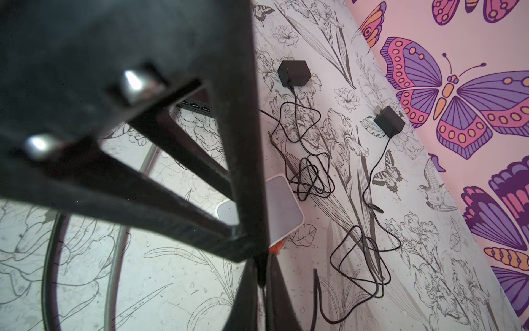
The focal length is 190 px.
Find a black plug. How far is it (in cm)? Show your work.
Position in the image: (388, 120)
Opposite edges: (380, 112), (399, 132)
Size in pixels = sqrt((399 - 380)^2 + (132 - 112)^2) = 28 px
Real size: about 5.3 cm
Distance = focal length * real size / size in pixels = 190 * 5.3 / 28 = 36.0 cm
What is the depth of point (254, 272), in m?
0.080
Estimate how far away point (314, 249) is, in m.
0.259
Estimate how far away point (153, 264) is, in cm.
19.4
